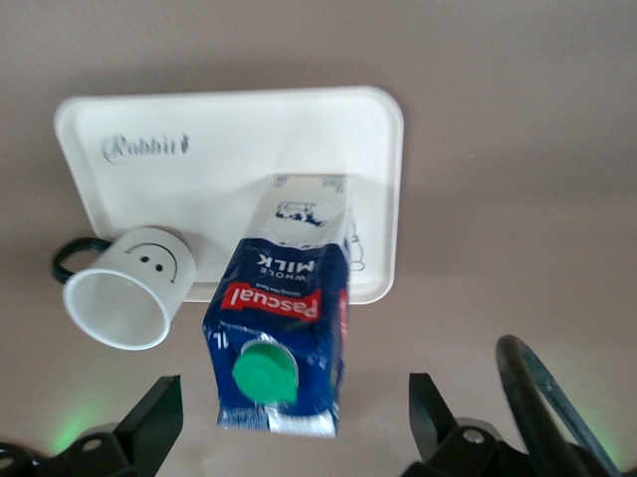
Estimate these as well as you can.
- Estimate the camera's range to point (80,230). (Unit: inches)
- 16.3 inches or so.
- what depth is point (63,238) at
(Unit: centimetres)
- The camera is 42.3 centimetres from point (63,238).
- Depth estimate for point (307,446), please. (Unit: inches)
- Roughly 23.1 inches.
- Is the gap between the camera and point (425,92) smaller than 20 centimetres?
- no
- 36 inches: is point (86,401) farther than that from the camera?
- no
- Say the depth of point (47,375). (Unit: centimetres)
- That's 55.1 centimetres.
